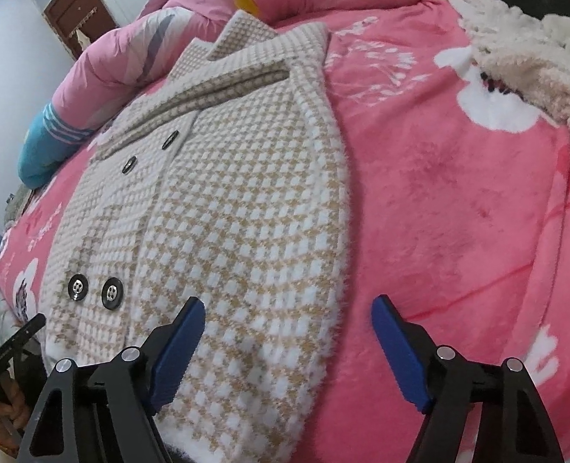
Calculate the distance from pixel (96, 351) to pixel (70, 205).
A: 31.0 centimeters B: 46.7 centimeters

A

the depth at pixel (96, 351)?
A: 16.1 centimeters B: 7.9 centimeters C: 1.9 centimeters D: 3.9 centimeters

A

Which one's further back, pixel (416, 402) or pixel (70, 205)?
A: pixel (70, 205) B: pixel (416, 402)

A

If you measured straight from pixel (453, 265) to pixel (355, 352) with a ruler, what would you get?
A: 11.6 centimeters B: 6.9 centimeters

B

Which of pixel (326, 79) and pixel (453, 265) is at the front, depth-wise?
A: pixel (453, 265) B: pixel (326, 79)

A

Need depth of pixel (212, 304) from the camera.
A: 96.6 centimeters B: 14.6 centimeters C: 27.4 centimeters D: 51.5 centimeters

B

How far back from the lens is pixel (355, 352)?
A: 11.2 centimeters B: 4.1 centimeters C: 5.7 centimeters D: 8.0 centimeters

A

